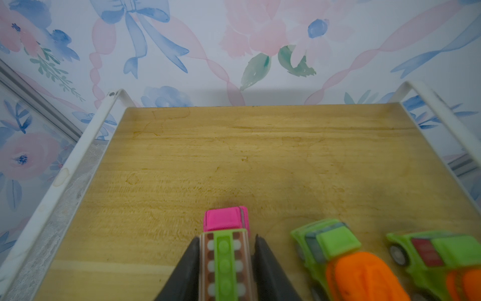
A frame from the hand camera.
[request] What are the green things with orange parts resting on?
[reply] On a wooden surface
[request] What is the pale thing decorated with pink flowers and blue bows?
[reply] It is a sheet of floral-patterned material.
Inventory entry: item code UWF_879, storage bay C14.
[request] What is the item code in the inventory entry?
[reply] UWF_879
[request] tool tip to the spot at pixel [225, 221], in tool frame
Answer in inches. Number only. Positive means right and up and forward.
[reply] (+0.0, +0.7, +0.0)
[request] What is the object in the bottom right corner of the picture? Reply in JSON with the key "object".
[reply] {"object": "toy vehicle"}
